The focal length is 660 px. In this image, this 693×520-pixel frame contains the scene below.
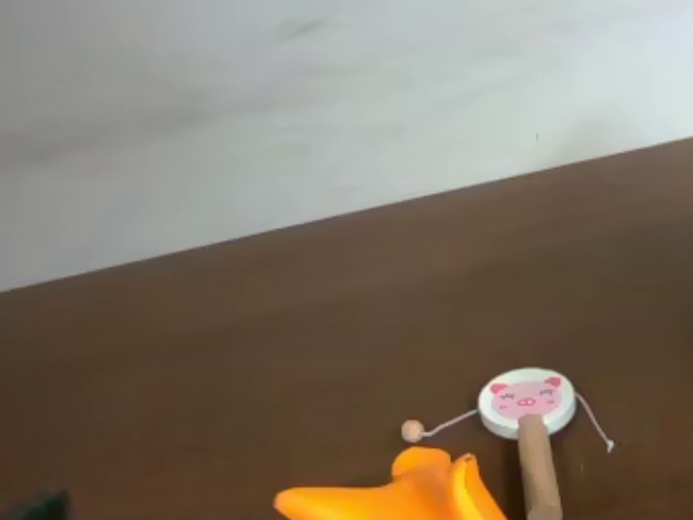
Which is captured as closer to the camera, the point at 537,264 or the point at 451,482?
the point at 451,482

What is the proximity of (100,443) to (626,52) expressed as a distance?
51.5 centimetres

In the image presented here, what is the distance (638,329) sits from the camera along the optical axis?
0.377m

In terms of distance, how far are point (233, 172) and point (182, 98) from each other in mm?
77

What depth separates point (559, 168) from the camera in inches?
23.96

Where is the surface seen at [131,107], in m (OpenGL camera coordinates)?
(-0.187, 0.134, -0.604)

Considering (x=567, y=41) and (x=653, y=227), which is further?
(x=567, y=41)

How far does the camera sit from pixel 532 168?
2.011 feet

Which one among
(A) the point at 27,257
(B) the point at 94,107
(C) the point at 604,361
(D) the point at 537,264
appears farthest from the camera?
(A) the point at 27,257

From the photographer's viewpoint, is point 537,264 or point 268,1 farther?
point 268,1

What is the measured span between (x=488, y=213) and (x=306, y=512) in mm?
374

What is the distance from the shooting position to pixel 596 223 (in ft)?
1.634

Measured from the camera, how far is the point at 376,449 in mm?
351

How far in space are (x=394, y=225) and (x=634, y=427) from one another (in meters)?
0.315

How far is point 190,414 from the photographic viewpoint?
42.4 centimetres

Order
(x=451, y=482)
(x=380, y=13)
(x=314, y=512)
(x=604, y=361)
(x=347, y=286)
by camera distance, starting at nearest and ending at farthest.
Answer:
(x=451, y=482) → (x=314, y=512) → (x=604, y=361) → (x=347, y=286) → (x=380, y=13)

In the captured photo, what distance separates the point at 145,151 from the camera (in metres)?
0.622

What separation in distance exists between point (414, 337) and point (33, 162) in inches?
16.05

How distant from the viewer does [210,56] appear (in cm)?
58.1

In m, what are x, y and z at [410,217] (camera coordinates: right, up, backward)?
(0.059, 0.038, -0.598)

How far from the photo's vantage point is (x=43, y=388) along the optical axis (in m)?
0.501

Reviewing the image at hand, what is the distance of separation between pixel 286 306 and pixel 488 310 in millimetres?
161

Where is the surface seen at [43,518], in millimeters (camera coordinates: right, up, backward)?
(-39, -34, -88)
